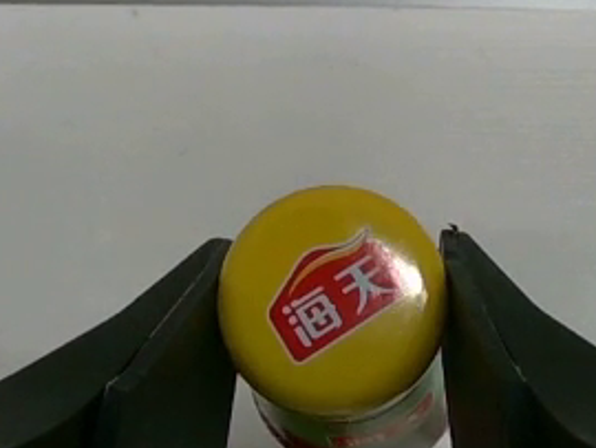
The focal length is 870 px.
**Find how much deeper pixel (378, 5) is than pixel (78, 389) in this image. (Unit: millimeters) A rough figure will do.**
Roughly 344 mm

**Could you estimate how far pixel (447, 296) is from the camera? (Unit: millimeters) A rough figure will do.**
Roughly 125 mm

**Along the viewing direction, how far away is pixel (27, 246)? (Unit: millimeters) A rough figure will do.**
Roughly 404 mm

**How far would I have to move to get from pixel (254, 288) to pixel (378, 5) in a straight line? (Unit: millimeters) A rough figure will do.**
Roughly 333 mm

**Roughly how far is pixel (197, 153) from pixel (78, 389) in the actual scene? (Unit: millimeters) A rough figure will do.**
Roughly 328 mm

